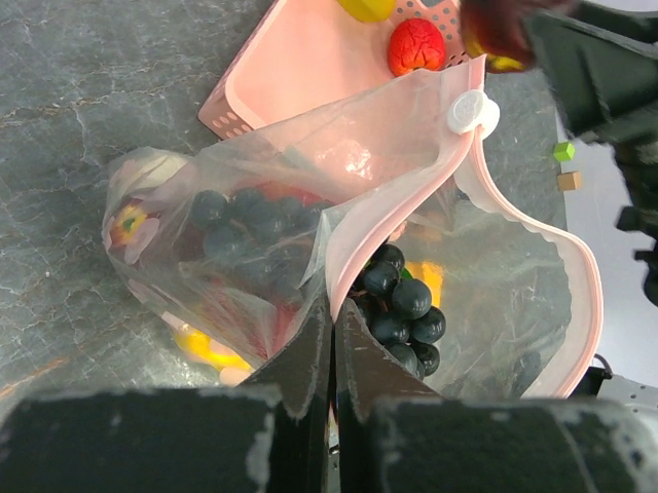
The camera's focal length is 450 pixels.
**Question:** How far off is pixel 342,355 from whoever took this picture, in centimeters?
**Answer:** 9.4 cm

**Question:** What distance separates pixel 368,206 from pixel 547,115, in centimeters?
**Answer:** 77.8 cm

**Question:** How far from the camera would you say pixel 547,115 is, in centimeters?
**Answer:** 78.2 cm

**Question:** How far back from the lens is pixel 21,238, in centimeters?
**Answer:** 31.7 cm

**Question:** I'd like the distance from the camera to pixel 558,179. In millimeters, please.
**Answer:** 800 mm

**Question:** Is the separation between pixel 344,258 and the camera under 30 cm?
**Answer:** yes

